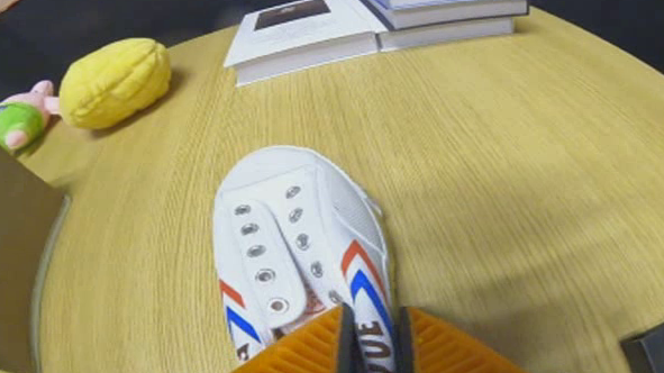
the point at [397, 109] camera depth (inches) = 11.7
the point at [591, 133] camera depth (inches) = 9.0
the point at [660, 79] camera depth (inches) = 9.9
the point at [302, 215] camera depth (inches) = 6.8
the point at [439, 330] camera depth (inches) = 4.4
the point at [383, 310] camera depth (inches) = 5.4
